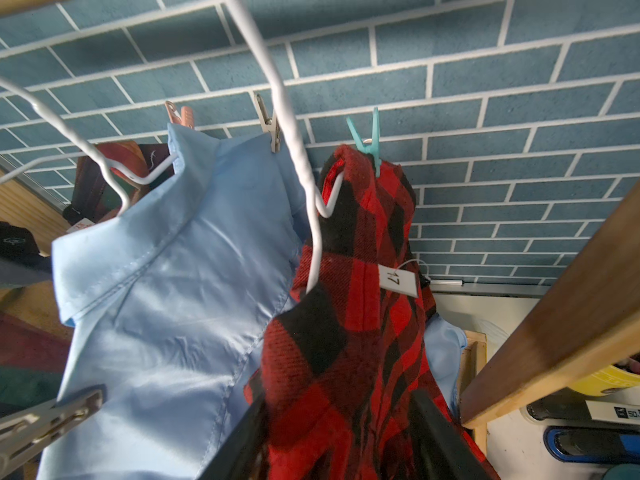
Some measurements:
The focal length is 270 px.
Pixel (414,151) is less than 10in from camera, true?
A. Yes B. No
B.
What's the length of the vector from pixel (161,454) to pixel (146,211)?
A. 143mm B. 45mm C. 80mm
A.
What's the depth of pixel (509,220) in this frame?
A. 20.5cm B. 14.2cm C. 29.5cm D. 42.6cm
D.
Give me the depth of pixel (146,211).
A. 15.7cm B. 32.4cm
A.
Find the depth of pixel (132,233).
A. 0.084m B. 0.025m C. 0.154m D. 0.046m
C.
